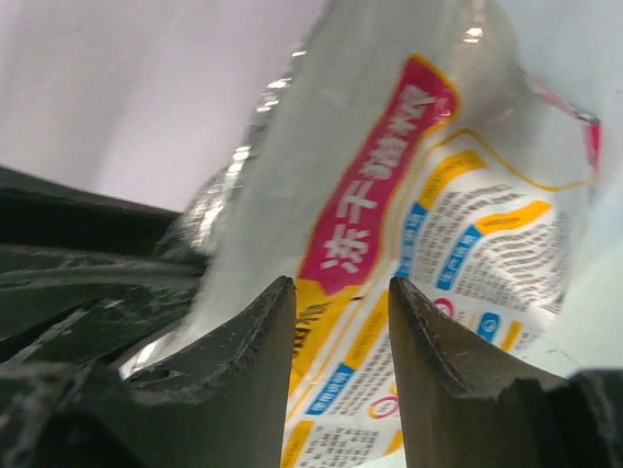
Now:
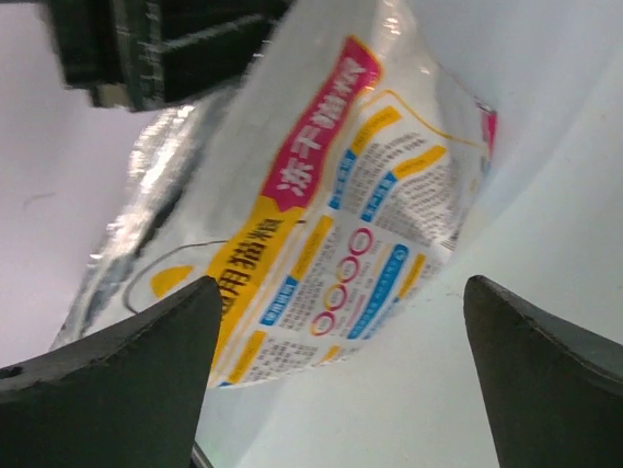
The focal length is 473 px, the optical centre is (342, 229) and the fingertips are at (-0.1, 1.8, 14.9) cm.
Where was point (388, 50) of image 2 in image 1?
[465, 71]
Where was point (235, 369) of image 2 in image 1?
out of view
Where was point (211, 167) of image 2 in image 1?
[227, 265]
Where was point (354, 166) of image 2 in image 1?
[424, 223]
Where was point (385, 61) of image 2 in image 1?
[462, 87]
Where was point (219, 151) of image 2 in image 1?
[236, 244]
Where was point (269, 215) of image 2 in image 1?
[313, 301]
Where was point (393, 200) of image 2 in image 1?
[477, 258]
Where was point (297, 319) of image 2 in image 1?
[352, 405]
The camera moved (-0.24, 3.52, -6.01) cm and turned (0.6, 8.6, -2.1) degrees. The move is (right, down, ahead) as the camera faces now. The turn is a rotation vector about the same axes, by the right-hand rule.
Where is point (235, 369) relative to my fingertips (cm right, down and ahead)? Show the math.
Match in image 1: out of view, so can't triangulate
Depth: about 28.6 cm
Right of the camera = (x - centre x) * depth / focal length = (235 - 342) * 28.6 / 473 = -6.5 cm
Down from the camera = (y - centre y) * depth / focal length = (369 - 229) * 28.6 / 473 = 8.5 cm
Offset = (right, down, depth) - fingertips = (-6.5, 8.5, 28.6) - (-0.1, 1.8, 14.9) = (-6.4, 6.7, 13.7) cm
Between the fingers? no
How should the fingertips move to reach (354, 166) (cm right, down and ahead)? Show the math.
Match in image 1: (424, 223)
Lens distortion: small
Corrected for the turn = (424, 223) rotated by (-0.6, -8.6, 2.1) degrees = (352, 230)
Shift in y = 230 - 166 = 64 px
Pixels from centre = 230 - 229 = 1 px
Depth = (focal length * move down - pixels from centre * move ahead) / shift = (473 * 3.52 - 1 * (-6.01)) / 64 = (1664.96 - (-6.01)) / 64 = 1670.97 / 64 = 26.1 cm
Right of the camera = (x - centre x) * depth / focal length = (354 - 342) * 26.1 / 473 = 0.7 cm
Down from the camera = (y - centre y) * depth / focal length = (166 - 229) * 26.1 / 473 = -3.5 cm
Offset = (right, down, depth) - fingertips = (0.7, -3.5, 26.1) - (-0.1, 1.8, 14.9) = (0.8, -5.3, 11.2) cm
Between the fingers? no
